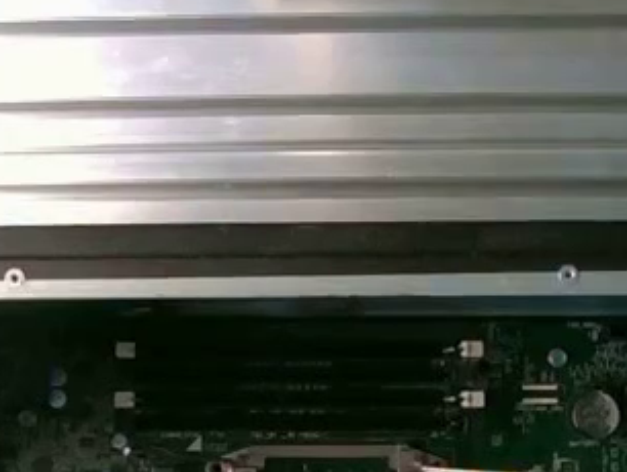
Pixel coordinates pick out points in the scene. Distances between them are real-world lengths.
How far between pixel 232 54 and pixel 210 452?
0.185 m

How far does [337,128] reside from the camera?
1.264 feet

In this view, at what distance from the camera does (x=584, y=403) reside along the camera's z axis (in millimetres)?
336

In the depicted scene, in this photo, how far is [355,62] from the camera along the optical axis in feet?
1.284

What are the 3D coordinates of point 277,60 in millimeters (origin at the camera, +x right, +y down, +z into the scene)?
(-17, -81, 392)

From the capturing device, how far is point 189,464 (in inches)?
13.23

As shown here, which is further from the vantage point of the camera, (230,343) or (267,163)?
(267,163)

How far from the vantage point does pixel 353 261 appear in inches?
7.96

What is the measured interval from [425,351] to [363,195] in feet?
0.263

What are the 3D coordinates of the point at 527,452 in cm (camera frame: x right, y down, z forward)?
(9.1, 9.2, 33.7)

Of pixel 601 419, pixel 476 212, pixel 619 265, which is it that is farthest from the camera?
pixel 476 212

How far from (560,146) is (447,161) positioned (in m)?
0.052

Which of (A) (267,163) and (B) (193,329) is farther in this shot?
(A) (267,163)

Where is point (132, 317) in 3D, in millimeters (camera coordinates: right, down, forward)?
(-79, 35, 349)

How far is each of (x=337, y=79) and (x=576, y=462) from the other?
203mm

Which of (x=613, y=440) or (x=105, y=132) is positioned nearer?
(x=613, y=440)

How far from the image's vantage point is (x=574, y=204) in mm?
378

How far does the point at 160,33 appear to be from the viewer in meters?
0.395

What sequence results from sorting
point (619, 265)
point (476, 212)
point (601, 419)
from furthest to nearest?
point (476, 212)
point (601, 419)
point (619, 265)

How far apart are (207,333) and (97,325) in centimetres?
4.8

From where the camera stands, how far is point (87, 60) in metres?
0.393

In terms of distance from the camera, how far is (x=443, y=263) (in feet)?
0.662

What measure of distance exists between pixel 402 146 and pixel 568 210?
0.081 metres
